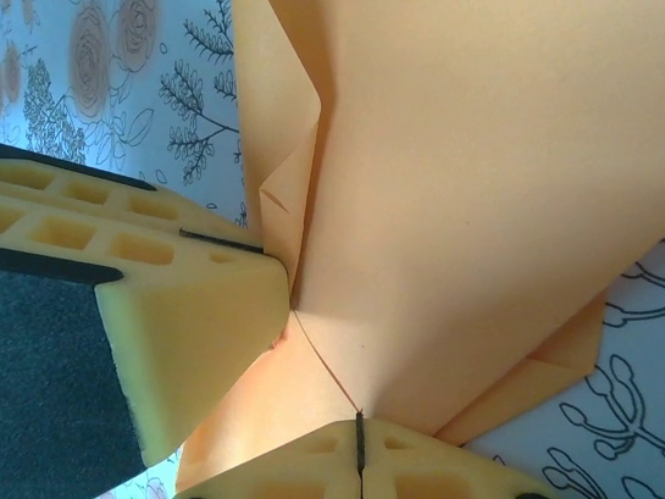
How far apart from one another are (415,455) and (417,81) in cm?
5.9

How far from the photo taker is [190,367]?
0.265 ft

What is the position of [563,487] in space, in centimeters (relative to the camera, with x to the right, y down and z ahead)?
(3.4, 3.6, 6.8)

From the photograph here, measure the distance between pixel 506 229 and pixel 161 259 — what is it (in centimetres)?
5.9

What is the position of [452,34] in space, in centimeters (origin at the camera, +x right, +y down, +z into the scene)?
(1.8, -3.2, 7.1)

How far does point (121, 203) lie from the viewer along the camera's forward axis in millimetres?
97

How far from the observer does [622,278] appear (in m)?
0.061

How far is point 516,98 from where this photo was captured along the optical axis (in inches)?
2.58

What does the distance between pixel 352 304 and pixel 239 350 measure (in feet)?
0.076

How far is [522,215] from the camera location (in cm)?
6.7

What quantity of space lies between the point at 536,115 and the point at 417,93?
0.020 m

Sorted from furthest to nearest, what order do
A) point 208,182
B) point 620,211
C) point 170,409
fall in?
point 208,182 → point 170,409 → point 620,211

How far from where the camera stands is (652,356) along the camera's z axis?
0.193 ft

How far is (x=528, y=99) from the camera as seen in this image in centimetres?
6.4

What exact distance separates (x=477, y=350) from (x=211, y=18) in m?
0.104

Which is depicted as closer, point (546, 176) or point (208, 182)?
point (546, 176)

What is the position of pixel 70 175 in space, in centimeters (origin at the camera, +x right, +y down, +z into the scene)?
(-5.4, -1.5, 10.0)

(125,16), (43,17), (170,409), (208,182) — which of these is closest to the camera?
(170,409)

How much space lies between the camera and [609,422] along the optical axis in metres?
0.063

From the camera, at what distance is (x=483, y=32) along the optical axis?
6.8 cm

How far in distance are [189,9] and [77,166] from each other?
0.054 metres

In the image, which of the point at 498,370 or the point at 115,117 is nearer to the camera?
the point at 498,370

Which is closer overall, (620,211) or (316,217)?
(620,211)
